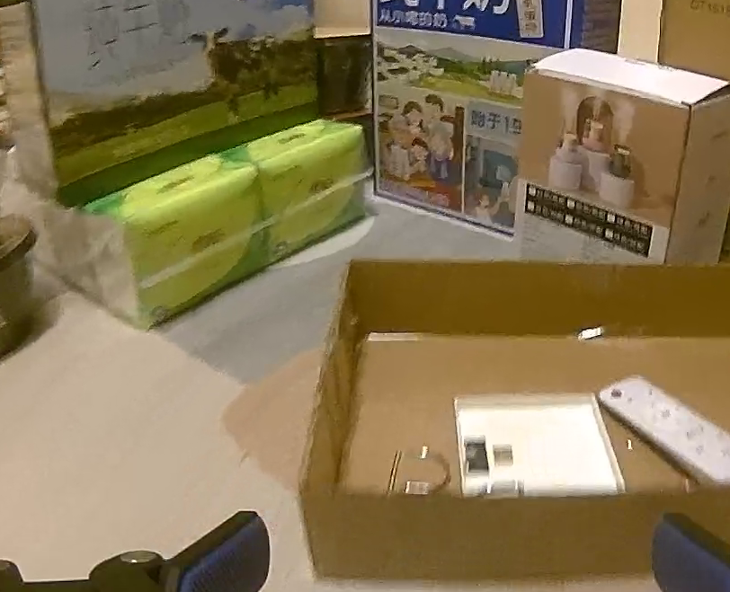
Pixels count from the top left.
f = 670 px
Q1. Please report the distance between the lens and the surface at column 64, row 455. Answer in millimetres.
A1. About 391 millimetres.

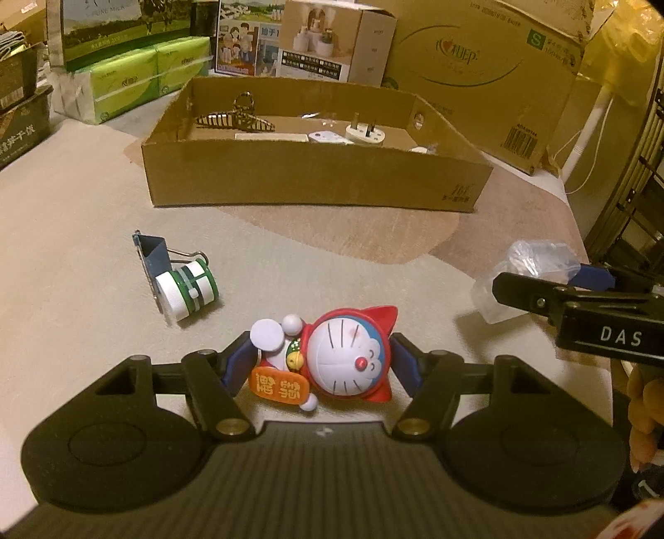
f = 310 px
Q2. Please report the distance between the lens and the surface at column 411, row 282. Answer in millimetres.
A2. About 242 millimetres.

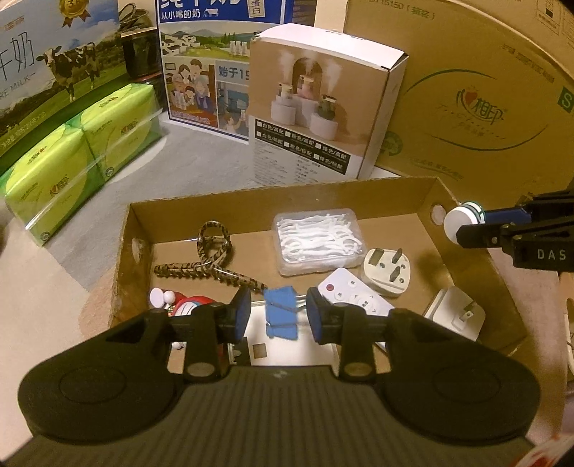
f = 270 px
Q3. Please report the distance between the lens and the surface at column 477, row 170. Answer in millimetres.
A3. About 300 millimetres.

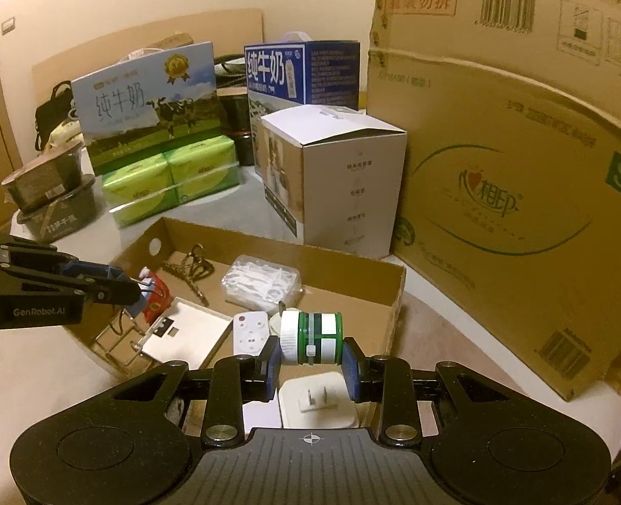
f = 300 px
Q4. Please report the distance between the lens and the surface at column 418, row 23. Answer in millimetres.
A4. About 244 millimetres.

